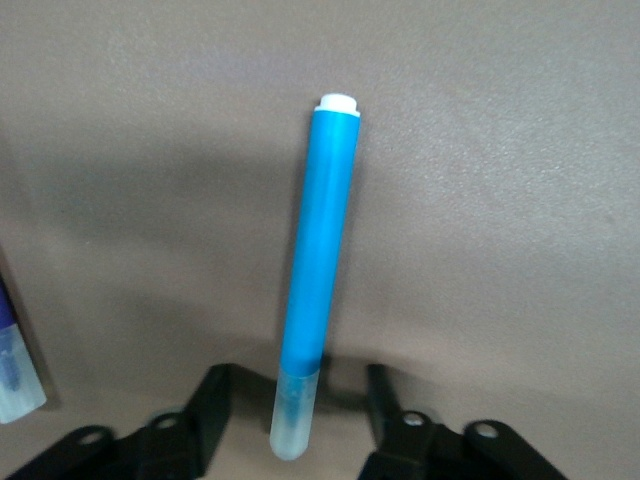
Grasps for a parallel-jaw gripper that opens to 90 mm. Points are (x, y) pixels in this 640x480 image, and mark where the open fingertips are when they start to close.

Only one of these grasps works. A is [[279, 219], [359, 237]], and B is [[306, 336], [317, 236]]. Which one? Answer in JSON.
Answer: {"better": "A", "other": "too_narrow"}

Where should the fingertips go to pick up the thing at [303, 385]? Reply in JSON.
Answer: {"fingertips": [[260, 280], [363, 295]]}

